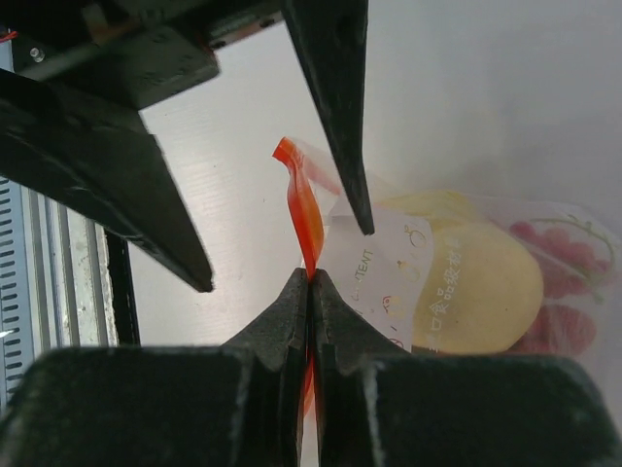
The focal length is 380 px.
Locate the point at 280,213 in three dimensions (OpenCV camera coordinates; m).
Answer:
(-0.030, -0.018, 0.343)

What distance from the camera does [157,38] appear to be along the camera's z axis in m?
0.109

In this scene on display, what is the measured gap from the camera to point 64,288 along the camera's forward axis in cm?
36.6

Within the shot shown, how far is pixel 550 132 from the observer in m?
0.313

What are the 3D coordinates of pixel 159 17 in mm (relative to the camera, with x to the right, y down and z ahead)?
(-42, -59, 102)

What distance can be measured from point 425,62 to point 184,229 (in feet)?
0.938

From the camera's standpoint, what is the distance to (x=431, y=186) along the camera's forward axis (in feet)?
1.061

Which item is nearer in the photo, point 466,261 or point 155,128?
point 466,261

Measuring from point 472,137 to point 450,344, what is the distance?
0.633ft

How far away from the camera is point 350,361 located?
6.6 centimetres

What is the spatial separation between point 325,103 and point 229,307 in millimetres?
268

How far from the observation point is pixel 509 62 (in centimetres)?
32.6

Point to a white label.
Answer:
(386, 273)

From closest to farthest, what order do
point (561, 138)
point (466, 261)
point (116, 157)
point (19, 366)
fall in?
point (116, 157)
point (466, 261)
point (561, 138)
point (19, 366)

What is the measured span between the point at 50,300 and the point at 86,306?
4.0cm

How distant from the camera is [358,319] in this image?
9.3 cm

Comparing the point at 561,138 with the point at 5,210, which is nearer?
the point at 561,138

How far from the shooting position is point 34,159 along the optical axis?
0.323 ft
